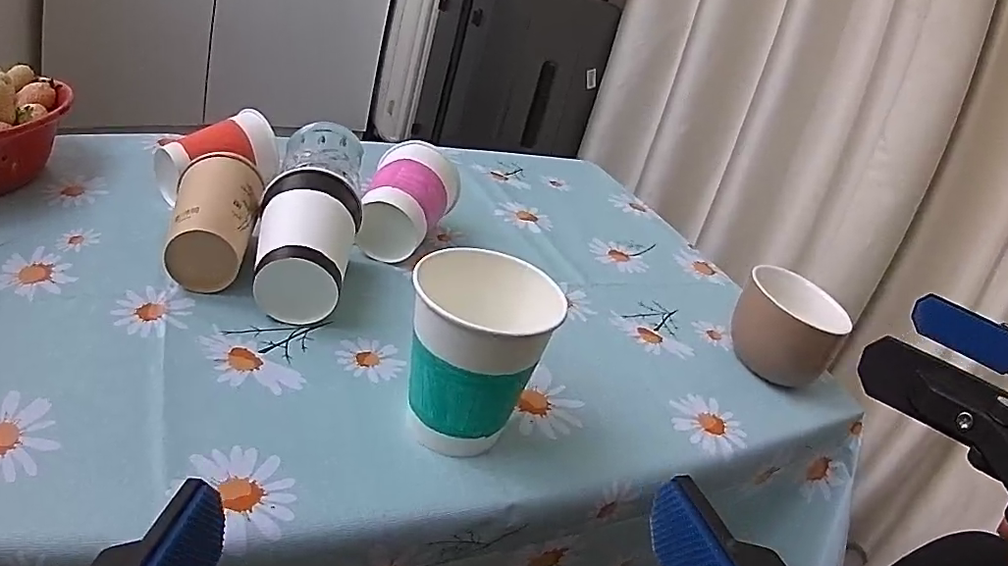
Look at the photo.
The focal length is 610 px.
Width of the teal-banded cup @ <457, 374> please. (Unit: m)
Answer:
0.060 m
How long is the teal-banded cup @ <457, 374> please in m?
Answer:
0.105 m
